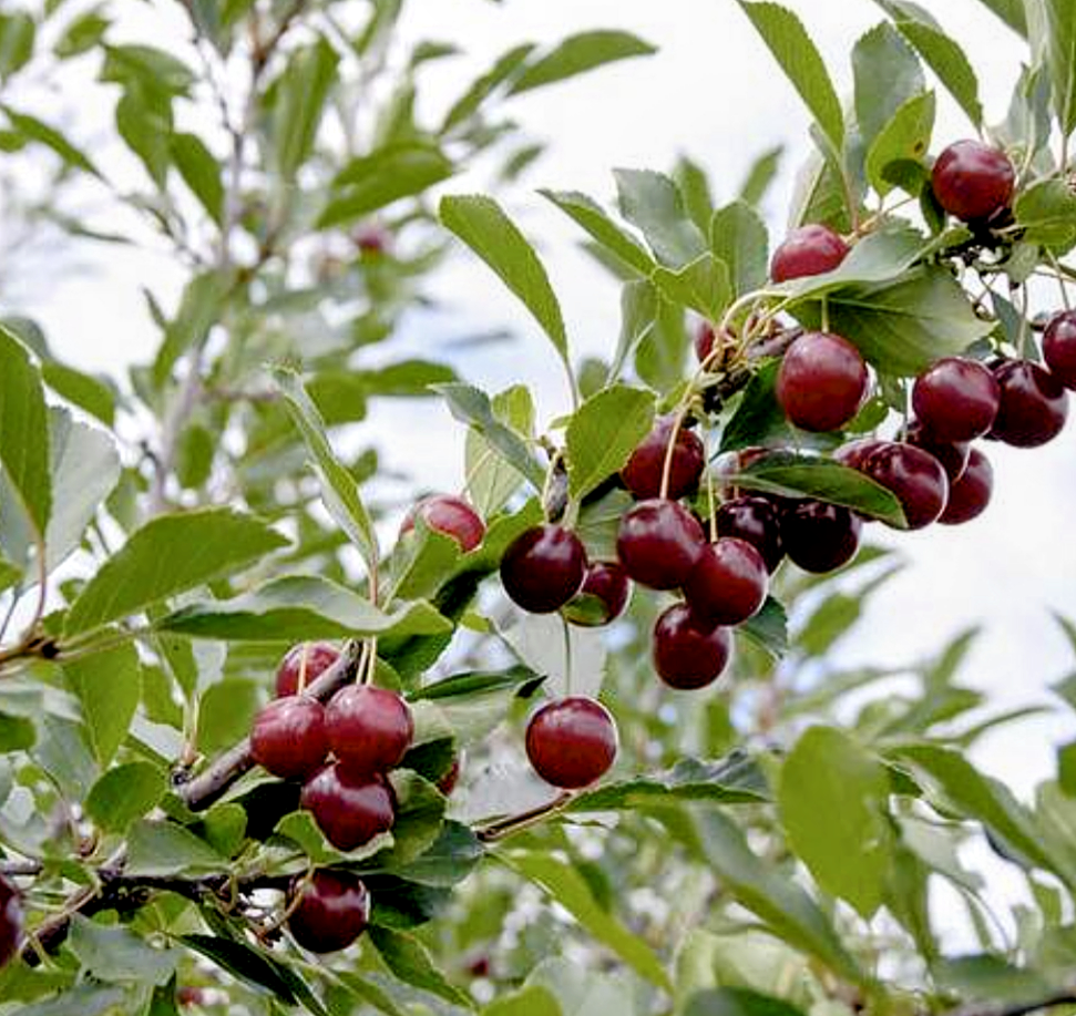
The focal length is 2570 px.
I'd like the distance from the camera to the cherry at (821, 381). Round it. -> 54 cm
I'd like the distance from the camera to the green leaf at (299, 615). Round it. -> 48 cm
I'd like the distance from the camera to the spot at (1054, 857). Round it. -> 45 cm
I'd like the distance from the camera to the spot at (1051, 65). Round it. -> 58 cm
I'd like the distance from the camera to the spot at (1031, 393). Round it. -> 58 cm
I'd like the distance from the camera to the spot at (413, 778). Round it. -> 54 cm
